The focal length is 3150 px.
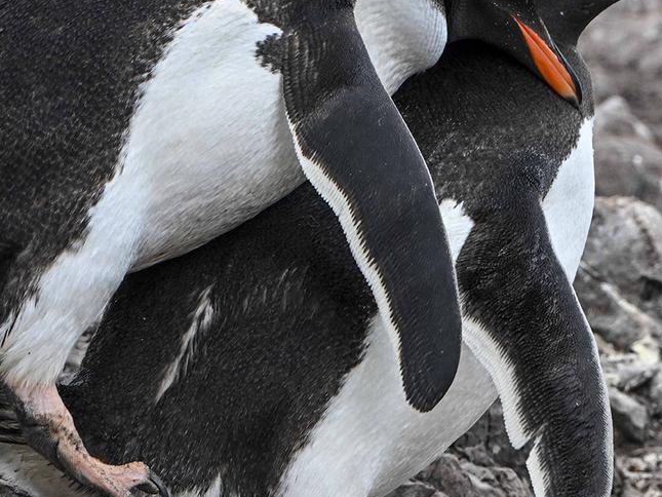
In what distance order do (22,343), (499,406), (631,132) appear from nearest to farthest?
(22,343) < (499,406) < (631,132)

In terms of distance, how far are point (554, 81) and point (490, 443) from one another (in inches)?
55.7

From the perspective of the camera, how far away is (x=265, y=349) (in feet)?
17.8

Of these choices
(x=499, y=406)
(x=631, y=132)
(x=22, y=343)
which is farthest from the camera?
(x=631, y=132)

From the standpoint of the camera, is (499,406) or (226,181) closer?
(226,181)

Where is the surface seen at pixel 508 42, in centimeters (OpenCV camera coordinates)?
(34, -40, 607)

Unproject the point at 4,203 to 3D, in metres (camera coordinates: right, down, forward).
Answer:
(-0.50, -0.07, 4.85)

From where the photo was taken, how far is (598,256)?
344 inches

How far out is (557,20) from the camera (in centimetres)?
647

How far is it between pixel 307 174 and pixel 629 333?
3.40m

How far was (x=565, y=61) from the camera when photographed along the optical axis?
6.15m

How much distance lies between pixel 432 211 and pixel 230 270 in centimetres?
58

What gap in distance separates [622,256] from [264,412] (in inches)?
137

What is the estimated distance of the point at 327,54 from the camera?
16.7 ft

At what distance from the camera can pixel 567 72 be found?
608cm

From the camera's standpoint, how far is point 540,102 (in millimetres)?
6009

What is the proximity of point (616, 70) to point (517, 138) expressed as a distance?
8.27 m

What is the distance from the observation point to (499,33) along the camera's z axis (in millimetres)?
6069

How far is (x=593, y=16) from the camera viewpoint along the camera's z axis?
21.5ft

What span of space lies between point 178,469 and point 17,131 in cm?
74

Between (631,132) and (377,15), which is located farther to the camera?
(631,132)

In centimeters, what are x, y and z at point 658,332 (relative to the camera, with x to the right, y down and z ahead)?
(88, 23, 851)

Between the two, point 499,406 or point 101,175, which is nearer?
point 101,175
